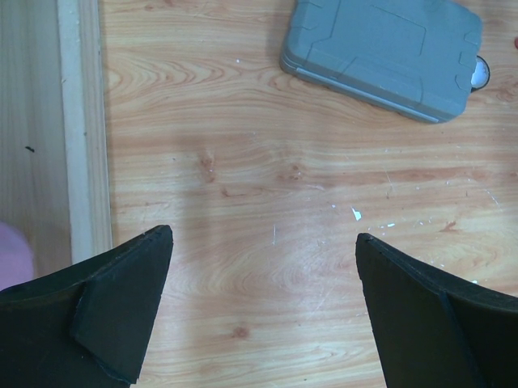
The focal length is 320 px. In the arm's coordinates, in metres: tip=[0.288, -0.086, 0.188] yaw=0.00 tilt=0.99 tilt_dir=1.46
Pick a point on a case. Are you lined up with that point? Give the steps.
Case: pixel (401, 56)
Spot straight below the gripper: (235, 233)
Gap right in the image ≈ 0.154 m
Gap up in the image ≈ 0.179 m
Image right, in the arm's axes = (cos(yaw), sin(yaw)) = (cos(0.00), sin(0.00)) = (1.000, 0.000)
Image up, in the arm's axes = (-sin(yaw), cos(yaw)) = (0.000, 1.000)
Move = gap right × image right + gap up × image up = 0.154 × (1.000, 0.000) + 0.179 × (0.000, 1.000) = (0.154, 0.179) m
Goal = tip + move = (0.288, -0.086) + (0.154, 0.179) = (0.442, 0.093) m
Length of the move = √(0.154² + 0.179²) = 0.236 m
Lined up (within 0.02 m)? 0.236 ≥ 0.02, so no
